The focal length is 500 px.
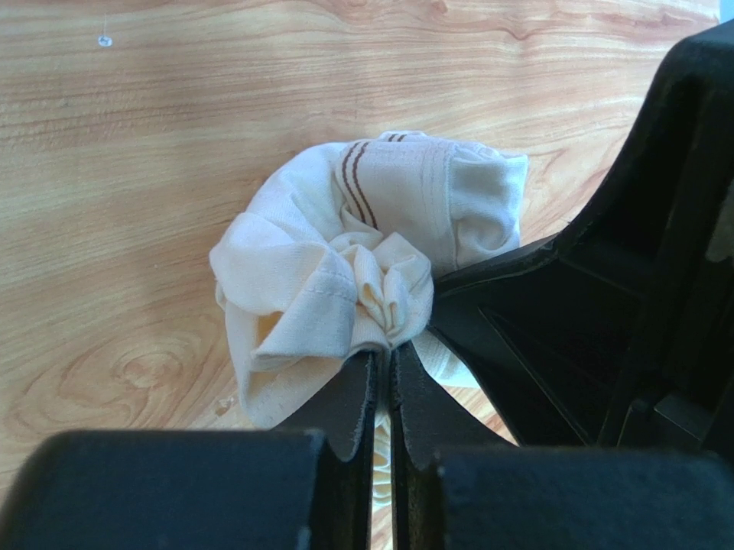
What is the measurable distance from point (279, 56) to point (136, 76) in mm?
45

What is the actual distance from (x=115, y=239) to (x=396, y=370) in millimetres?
81

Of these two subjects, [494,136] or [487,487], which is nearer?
[487,487]

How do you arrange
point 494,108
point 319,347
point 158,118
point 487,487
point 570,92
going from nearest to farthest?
point 487,487, point 319,347, point 158,118, point 494,108, point 570,92

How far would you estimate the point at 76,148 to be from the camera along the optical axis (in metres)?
0.12

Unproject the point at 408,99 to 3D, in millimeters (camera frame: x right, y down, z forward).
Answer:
(17, -69, 196)

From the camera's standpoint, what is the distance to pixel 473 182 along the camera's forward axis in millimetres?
134

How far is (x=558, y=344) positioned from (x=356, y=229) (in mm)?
64

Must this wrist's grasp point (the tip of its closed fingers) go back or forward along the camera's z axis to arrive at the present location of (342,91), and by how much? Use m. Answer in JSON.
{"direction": "forward", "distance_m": 0.026}

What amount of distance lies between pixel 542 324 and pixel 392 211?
0.05 metres

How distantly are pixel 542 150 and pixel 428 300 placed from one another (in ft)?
0.56

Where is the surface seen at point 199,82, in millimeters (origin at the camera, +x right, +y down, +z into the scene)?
(-47, -55, 143)

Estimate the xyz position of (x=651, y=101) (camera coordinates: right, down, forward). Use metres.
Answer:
(0.038, -0.023, 0.064)

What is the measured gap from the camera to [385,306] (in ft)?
0.40

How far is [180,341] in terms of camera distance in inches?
5.69

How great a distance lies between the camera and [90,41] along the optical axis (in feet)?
0.41

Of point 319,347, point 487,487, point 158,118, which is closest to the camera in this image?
point 487,487

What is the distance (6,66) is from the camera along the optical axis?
0.11m

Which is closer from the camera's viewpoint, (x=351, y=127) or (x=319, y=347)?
(x=319, y=347)

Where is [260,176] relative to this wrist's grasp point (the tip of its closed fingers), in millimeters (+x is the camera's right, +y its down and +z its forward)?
(-39, -51, 8)

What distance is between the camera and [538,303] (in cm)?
11.4

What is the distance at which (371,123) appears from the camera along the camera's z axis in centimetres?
18.5

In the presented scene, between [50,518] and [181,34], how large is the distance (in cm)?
13.8

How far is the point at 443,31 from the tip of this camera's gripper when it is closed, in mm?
138

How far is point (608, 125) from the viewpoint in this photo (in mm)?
315

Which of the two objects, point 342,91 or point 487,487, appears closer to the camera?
point 487,487

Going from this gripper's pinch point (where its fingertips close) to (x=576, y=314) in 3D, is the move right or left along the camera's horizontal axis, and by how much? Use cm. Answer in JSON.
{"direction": "right", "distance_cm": 4.0}
